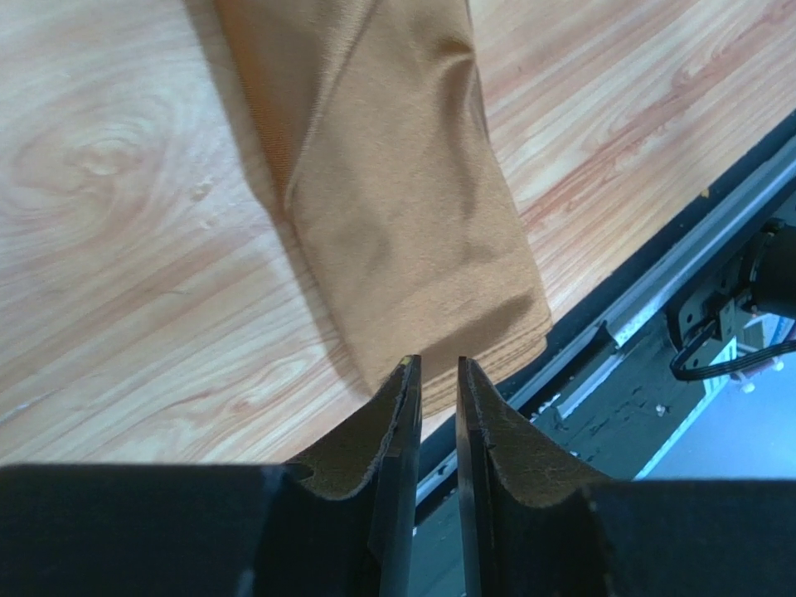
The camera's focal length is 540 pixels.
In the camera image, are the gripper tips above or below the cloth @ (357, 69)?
below
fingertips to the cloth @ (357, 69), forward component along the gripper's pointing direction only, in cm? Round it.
9 centimeters
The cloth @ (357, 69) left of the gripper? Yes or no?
yes
